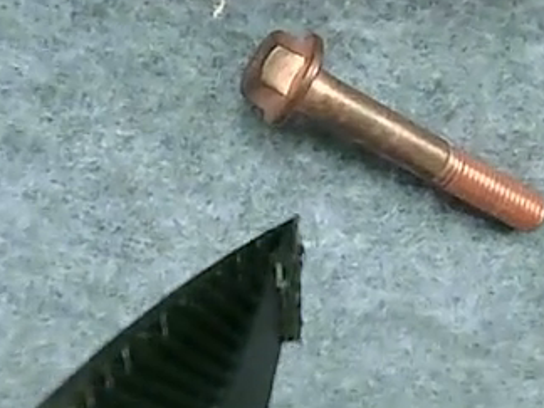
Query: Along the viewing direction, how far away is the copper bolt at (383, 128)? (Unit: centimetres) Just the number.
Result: 15.7
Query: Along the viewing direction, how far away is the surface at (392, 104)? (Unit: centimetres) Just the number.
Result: 16.4
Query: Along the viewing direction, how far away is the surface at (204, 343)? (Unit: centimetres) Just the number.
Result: 10.5
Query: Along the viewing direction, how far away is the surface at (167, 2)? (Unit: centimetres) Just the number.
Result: 15.3
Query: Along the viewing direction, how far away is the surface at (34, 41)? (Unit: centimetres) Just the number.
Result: 15.4
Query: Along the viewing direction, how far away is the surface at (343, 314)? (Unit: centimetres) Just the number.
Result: 17.9
